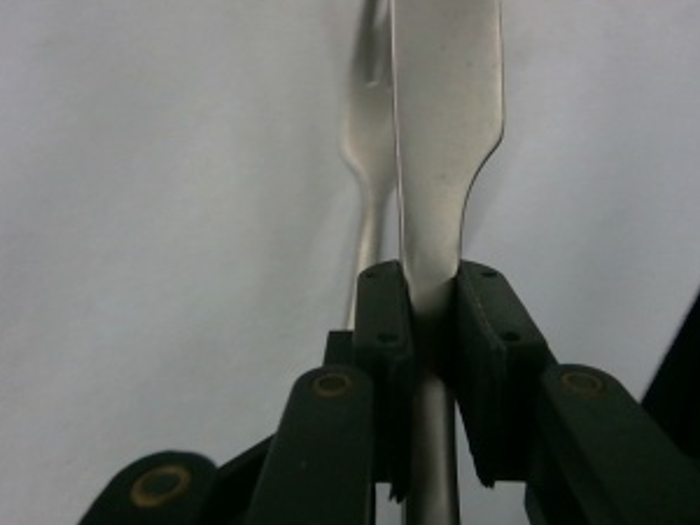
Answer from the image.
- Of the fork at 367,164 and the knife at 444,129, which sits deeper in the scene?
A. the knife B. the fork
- B
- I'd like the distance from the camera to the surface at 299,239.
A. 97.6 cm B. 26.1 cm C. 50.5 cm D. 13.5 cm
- D
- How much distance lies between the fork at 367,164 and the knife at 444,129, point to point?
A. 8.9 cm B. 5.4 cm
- B
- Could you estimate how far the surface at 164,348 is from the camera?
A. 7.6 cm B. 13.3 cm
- B
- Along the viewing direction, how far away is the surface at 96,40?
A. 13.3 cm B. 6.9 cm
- A
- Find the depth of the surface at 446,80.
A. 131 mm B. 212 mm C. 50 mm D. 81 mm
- D
